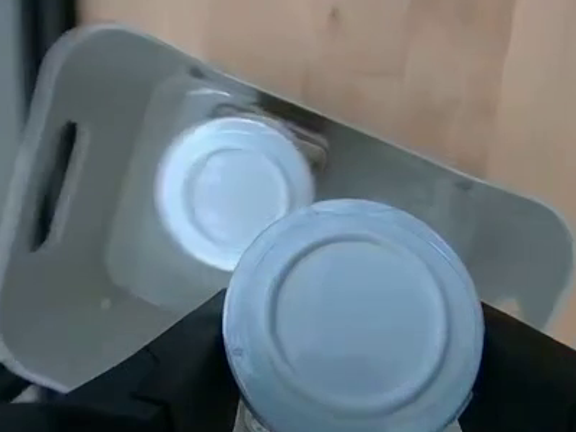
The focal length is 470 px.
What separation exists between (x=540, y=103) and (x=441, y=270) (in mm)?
185

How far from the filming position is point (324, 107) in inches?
9.10

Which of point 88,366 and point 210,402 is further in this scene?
point 88,366

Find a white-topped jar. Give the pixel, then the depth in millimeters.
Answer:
(351,324), 76 millimeters

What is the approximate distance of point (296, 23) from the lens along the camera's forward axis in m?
0.224

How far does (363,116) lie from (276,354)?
0.176m

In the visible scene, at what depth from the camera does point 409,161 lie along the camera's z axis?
23.3cm

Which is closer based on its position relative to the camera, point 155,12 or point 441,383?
point 441,383

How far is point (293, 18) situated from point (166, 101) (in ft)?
0.243

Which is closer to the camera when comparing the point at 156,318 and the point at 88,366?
the point at 88,366

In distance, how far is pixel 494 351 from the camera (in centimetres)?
7.5

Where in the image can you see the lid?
[272,421]

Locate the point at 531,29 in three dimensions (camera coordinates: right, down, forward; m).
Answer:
(0.114, -0.087, 0.216)

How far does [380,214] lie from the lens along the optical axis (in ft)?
0.267

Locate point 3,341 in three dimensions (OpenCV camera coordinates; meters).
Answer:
(-0.108, 0.048, 0.179)

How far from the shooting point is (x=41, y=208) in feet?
0.632

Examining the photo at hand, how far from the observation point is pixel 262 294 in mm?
77

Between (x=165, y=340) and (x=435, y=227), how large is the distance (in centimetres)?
18.9

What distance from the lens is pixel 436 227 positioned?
9.39 inches
